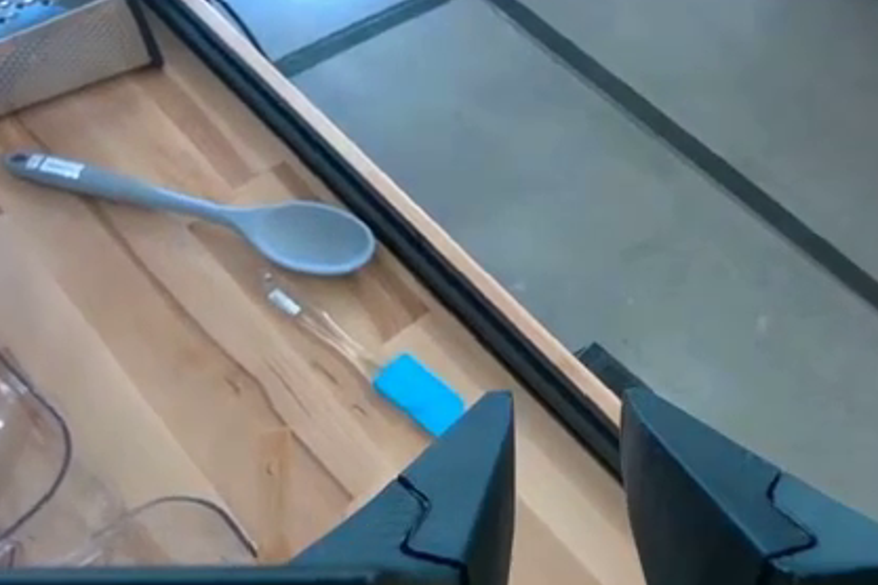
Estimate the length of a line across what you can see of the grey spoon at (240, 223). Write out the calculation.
Actual size ≈ 25.2 cm
Endpoints: (34, 182), (373, 250)
Apparent size = sqrt((373 - 34)^2 + (250 - 182)^2) = 346 px
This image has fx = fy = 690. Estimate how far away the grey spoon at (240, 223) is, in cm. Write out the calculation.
Distance = focal length * actual size / apparent size = 690 * 25.2 / 346 = 50.3 cm
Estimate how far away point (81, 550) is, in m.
0.375
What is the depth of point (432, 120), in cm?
169.2
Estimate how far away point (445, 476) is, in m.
0.076
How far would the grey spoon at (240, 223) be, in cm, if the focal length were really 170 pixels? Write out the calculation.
Distance = focal length * actual size / apparent size = 170 * 25.2 / 346 = 12.4 cm
